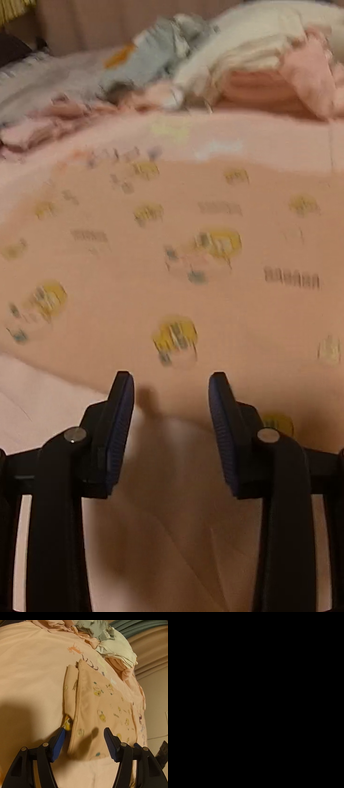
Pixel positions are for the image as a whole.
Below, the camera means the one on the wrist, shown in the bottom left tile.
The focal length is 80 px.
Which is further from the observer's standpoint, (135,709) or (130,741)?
(135,709)

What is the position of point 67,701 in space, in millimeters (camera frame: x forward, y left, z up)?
(126, 26, 4)

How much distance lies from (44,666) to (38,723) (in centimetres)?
10.6

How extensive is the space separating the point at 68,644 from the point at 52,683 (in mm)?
189

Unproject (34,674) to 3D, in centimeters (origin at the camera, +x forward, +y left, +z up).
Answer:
(10.9, 8.4, 5.2)

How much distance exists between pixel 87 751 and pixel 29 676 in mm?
152

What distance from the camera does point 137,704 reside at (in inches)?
23.91

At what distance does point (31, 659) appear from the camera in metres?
0.110

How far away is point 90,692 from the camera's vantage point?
0.530 feet

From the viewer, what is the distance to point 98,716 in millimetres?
153

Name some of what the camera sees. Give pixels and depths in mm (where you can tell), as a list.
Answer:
- bedspread [21, 678]: 91 mm
- small peach garment [99, 702]: 177 mm
- wall [164, 697]

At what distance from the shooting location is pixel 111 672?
387 millimetres

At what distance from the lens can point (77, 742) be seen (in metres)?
0.105

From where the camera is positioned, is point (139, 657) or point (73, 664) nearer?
point (73, 664)

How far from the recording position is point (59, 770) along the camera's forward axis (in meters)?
0.078

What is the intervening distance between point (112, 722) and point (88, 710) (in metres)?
0.084

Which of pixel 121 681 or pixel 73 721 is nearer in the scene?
pixel 73 721

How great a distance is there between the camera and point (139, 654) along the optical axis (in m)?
0.934
